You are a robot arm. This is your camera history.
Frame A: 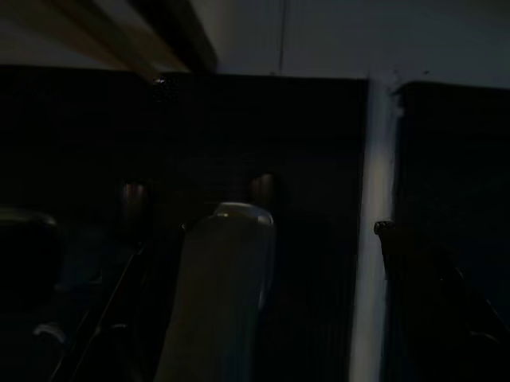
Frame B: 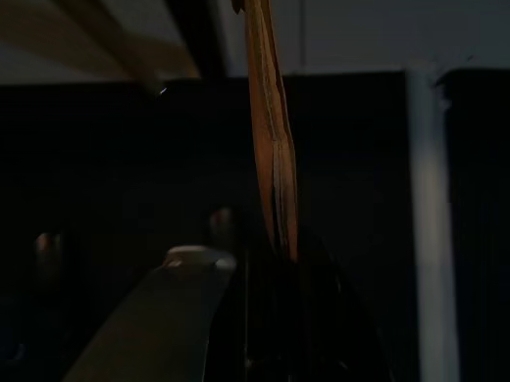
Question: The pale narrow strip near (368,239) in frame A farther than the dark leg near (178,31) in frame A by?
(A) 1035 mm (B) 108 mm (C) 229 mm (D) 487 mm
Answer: C

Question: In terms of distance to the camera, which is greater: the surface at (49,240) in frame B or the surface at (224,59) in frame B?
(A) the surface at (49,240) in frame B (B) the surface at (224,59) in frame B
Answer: A

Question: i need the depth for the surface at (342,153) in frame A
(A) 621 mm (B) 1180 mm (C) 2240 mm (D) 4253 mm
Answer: A

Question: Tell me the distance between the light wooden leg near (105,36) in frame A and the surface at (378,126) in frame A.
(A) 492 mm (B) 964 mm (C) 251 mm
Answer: A

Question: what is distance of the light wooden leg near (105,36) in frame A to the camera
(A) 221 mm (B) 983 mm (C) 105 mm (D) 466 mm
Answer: D

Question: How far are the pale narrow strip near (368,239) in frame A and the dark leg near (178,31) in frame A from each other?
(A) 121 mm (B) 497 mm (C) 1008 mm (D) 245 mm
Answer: B

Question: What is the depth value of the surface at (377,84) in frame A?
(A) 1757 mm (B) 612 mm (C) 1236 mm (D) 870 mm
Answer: B

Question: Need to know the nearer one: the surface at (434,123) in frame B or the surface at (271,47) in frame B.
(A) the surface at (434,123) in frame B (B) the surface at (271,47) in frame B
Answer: B

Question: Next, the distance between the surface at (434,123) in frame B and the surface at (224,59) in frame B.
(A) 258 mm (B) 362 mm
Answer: B

